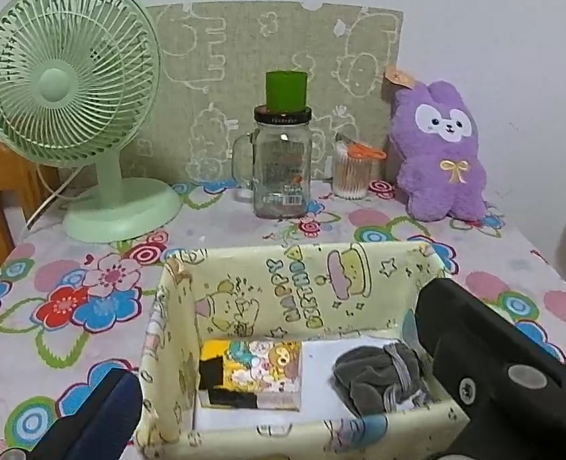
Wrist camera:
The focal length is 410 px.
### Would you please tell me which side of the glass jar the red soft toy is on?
The soft toy is actually purple, and it is to the right of the glass jar.

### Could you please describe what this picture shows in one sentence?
A gripper reaches towards an open, patterned box holding a packet and a bundle of cloth, on a floral-covered table with a fan, a jar and a few other items behind it.

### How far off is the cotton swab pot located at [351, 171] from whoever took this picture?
22.9 in.

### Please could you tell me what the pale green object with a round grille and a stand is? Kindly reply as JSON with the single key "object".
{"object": "fan"}

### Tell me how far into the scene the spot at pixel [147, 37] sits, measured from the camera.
14.6 in.

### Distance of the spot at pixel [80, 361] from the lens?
12.3 in.

